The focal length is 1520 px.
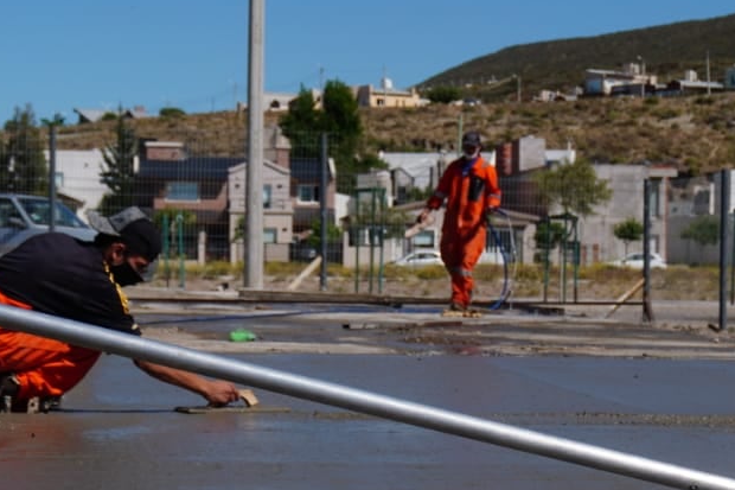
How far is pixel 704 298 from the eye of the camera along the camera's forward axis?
29.3m

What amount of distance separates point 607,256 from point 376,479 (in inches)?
2187

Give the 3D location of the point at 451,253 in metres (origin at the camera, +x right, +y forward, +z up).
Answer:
(0.93, 16.91, -0.09)

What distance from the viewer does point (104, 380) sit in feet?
30.7

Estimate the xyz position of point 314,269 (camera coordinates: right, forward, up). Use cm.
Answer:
(-92, 2647, -43)

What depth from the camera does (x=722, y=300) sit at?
16.8 meters

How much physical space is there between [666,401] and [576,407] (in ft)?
2.56

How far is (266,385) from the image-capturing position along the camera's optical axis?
3.76 metres

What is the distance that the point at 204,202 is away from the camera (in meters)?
31.0

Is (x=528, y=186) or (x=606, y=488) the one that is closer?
(x=606, y=488)

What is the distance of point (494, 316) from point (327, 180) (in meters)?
8.66

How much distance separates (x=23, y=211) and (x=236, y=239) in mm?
8780

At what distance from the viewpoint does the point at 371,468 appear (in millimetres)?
6338

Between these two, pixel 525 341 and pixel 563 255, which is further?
pixel 563 255

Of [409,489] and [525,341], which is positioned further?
[525,341]

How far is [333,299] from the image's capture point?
19098mm

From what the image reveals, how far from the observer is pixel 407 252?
46.7m

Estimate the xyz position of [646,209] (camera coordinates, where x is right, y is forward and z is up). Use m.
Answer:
(3.41, 18.51, 0.43)

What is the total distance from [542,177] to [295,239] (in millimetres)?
18274

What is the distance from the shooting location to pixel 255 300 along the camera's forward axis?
1915 centimetres

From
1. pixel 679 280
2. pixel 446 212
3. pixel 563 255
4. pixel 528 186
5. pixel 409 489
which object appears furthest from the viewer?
pixel 679 280

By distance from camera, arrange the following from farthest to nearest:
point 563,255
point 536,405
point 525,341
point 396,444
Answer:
point 563,255 → point 525,341 → point 536,405 → point 396,444

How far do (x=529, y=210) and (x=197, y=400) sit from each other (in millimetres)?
17772
